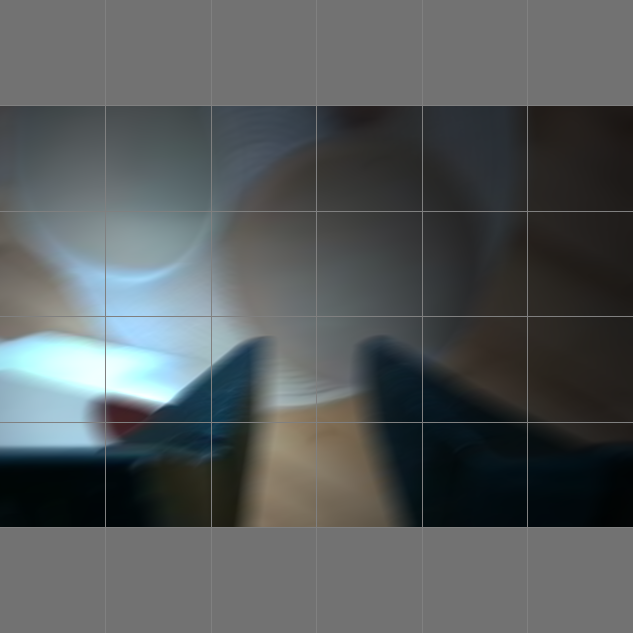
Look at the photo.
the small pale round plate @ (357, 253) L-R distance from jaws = Right by 4.8 centimetres
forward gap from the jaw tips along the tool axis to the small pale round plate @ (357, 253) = 21.8 centimetres
